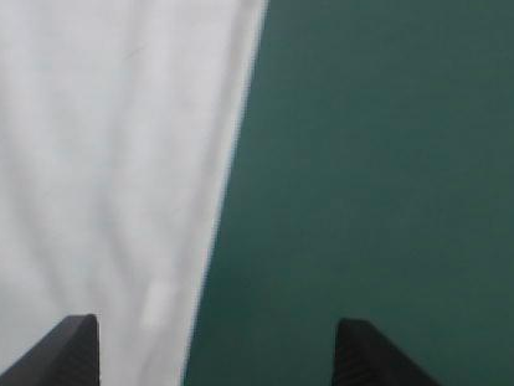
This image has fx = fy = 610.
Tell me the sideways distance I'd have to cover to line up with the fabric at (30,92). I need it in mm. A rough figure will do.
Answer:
left by 78 millimetres
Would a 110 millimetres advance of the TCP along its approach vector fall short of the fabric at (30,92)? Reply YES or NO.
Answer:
YES
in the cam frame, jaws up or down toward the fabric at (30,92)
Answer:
up
